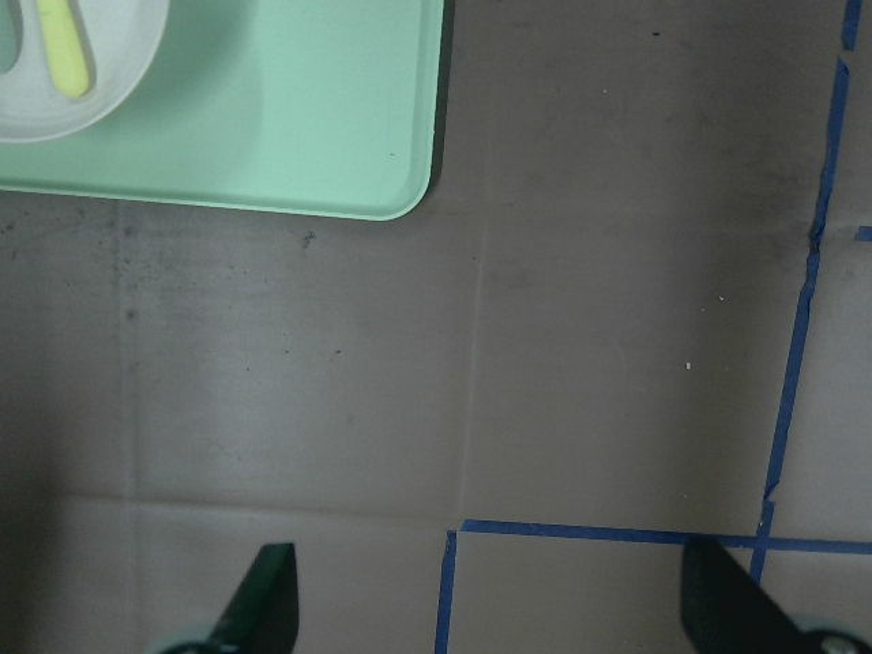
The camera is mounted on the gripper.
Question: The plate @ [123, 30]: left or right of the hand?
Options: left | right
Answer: left

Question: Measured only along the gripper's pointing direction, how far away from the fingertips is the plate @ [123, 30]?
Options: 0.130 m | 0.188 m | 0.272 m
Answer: 0.272 m

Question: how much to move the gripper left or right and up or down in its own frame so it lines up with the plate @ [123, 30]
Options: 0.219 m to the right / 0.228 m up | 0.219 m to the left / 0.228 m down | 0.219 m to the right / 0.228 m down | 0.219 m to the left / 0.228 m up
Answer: 0.219 m to the left / 0.228 m up

